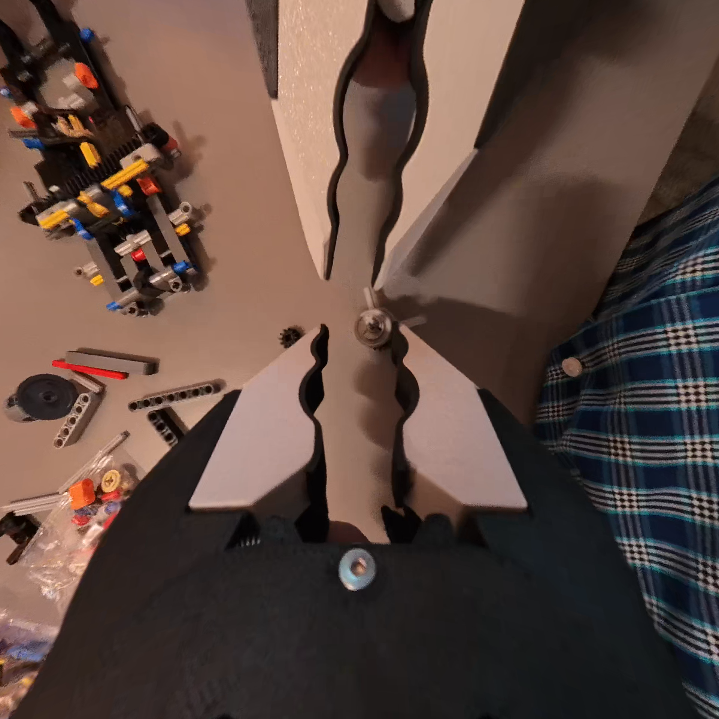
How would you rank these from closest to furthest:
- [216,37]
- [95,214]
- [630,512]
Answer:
1. [630,512]
2. [95,214]
3. [216,37]

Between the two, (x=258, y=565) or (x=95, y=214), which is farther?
(x=95, y=214)

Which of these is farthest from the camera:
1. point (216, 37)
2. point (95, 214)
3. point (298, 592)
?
point (216, 37)

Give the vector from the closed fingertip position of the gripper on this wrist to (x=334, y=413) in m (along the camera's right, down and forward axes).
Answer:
(-0.016, 0.049, 0.037)

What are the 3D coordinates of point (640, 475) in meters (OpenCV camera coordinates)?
(0.103, 0.043, 0.111)

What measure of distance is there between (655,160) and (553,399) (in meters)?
0.157

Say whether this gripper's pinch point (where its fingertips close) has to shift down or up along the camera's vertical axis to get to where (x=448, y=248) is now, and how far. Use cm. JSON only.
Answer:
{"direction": "up", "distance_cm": 5.3}

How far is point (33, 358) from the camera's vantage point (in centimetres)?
19.7

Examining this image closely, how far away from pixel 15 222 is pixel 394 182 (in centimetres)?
24.8

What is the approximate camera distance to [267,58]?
0.090 meters

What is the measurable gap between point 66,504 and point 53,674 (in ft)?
0.686

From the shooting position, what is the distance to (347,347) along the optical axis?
7.40 inches

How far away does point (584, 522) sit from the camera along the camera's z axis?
0.059m

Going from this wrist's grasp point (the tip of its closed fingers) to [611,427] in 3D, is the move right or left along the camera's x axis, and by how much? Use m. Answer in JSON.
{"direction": "right", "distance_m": 0.099}

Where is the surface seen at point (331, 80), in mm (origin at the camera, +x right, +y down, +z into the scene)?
(-9, -85, 92)

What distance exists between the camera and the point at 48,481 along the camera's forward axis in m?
0.196

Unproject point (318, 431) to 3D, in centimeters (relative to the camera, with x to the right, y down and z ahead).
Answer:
(-1.1, 1.9, 7.9)

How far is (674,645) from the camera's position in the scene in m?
0.101

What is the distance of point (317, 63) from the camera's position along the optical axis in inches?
3.54

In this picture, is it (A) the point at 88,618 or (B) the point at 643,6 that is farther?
(B) the point at 643,6

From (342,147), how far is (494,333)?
0.132 m

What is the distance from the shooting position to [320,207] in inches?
4.47

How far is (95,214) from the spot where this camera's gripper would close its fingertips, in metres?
0.164

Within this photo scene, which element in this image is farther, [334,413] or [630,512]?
[334,413]

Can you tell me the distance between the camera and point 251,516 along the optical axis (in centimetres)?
6.2

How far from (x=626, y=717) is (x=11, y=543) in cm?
31.3

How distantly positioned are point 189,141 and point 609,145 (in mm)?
258
